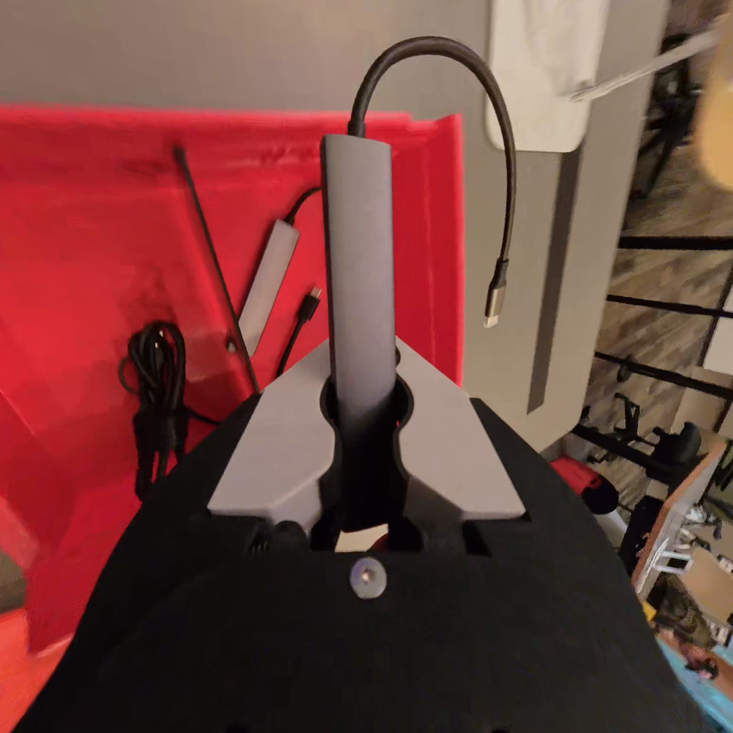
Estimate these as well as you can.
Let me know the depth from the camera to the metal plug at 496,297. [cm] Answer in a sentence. Along the camera's viewing axis, the metal plug at 496,297 is 18.1 centimetres out.
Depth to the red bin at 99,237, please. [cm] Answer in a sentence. The z-distance from the camera to the red bin at 99,237 is 18.3 centimetres.
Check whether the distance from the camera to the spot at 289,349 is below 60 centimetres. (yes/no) Yes
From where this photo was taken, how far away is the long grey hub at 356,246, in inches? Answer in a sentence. The z-distance from the camera to the long grey hub at 356,246 is 3.5 inches.
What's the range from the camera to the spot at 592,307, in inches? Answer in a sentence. Looking through the camera, the spot at 592,307 is about 20.7 inches away.
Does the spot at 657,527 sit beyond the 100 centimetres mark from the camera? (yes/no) Yes
